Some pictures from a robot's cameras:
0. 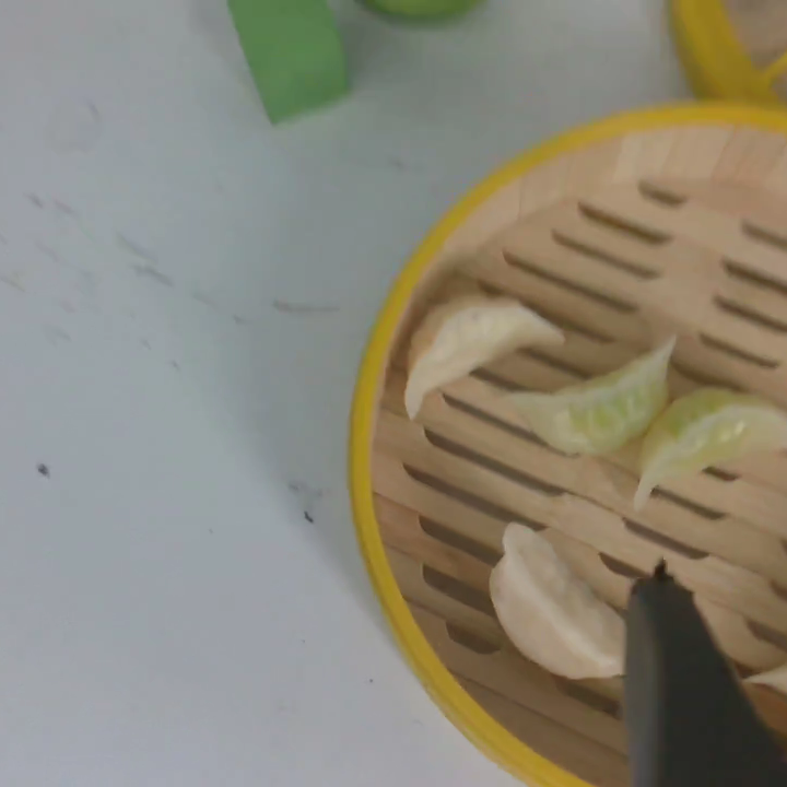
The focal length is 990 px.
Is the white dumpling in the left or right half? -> right
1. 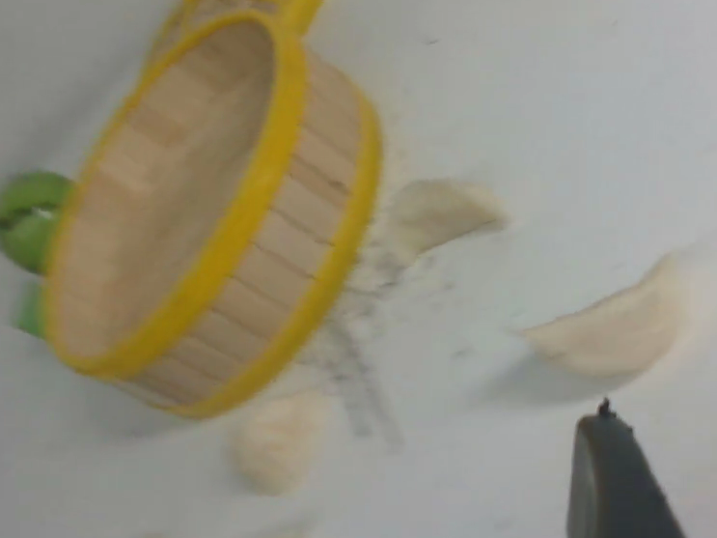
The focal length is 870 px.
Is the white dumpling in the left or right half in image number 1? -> right
